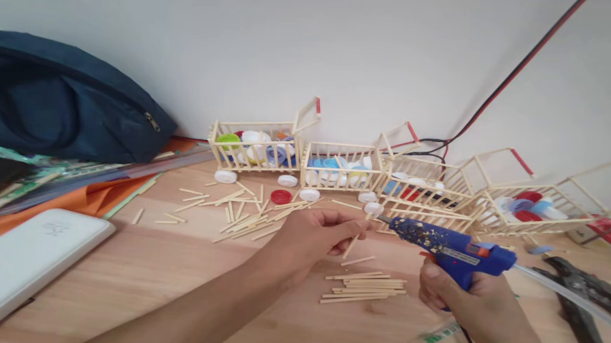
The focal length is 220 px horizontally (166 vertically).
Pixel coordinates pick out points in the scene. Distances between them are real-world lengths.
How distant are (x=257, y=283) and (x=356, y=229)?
4.47 inches

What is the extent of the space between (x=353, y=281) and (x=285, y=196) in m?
0.189

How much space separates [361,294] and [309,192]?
19.5cm

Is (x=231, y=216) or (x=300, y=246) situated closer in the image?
(x=300, y=246)

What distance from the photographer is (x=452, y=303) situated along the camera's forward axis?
6.18 inches

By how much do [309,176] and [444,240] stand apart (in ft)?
0.677

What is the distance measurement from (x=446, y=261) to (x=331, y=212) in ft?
0.416

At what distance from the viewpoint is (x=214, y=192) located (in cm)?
34.6

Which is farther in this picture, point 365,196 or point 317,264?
point 365,196

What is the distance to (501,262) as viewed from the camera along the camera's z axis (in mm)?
144

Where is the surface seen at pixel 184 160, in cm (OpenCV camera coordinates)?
(-20.0, -2.1, 39.9)

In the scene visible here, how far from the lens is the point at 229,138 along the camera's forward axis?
332mm

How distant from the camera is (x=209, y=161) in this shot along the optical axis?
409 millimetres

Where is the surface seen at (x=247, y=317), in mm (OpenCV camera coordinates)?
(-47, 154, 155)

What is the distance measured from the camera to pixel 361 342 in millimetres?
182

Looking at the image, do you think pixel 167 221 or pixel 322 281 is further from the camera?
pixel 167 221

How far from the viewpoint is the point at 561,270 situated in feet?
0.900

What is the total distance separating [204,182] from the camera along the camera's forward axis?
36.5cm

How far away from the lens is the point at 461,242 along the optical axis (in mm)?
165

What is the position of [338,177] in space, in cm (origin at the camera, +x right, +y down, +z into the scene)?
(4.9, 1.2, 32.3)

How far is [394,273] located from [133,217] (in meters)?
0.353
